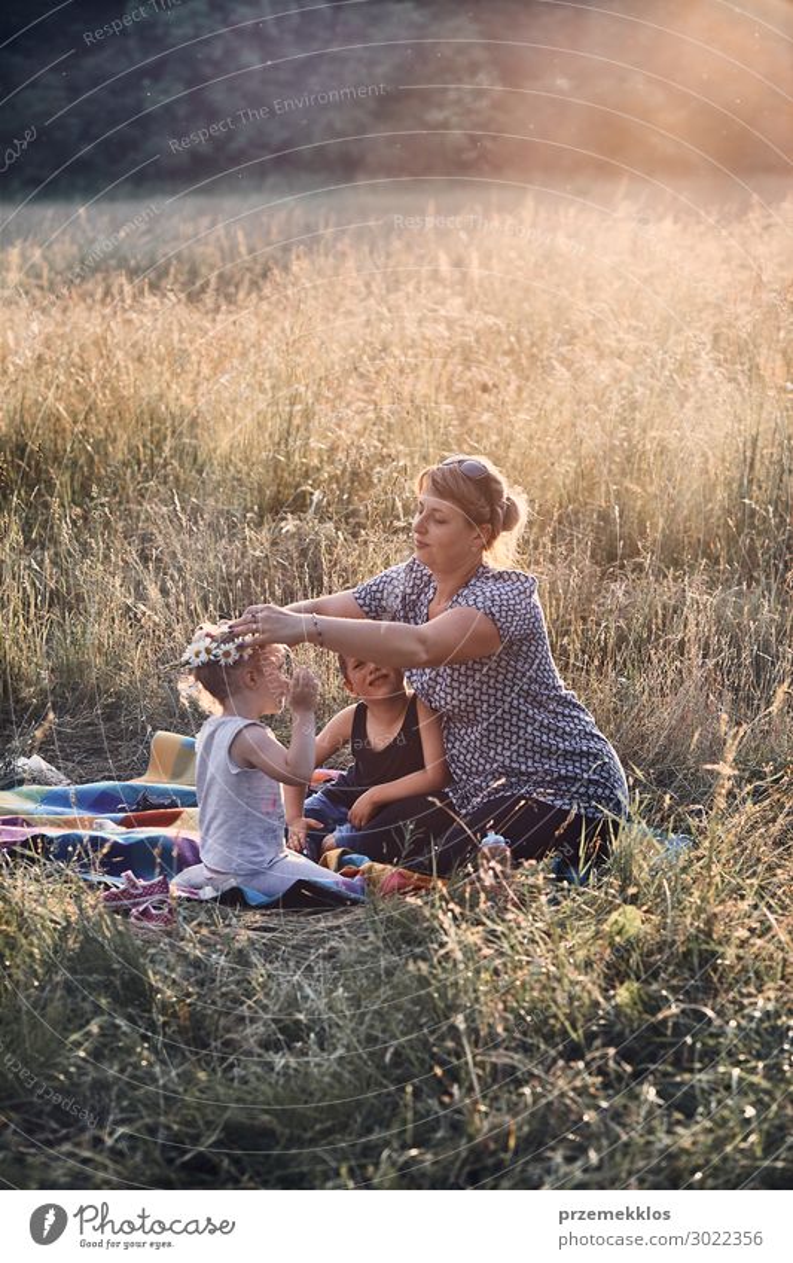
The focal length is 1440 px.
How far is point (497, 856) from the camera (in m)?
3.605
